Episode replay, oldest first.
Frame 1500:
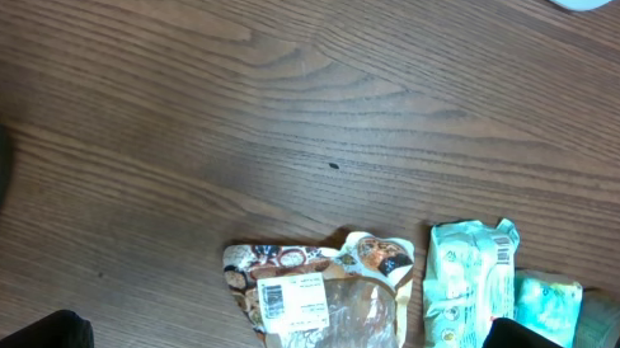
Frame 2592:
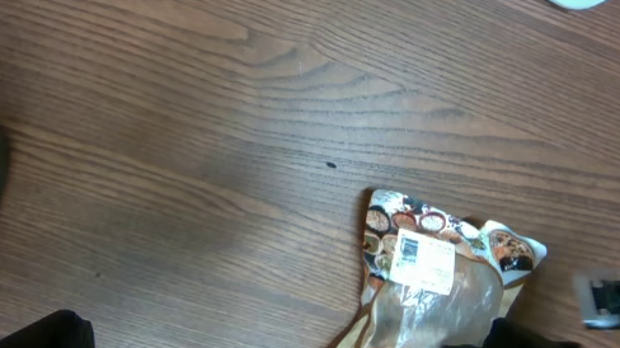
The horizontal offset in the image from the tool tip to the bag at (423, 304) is 0.117 m right.
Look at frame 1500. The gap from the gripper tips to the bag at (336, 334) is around 0.231 m.
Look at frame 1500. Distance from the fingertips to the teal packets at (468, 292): 0.285 m.
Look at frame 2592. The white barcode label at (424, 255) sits 0.278 m from the gripper's fingertips.
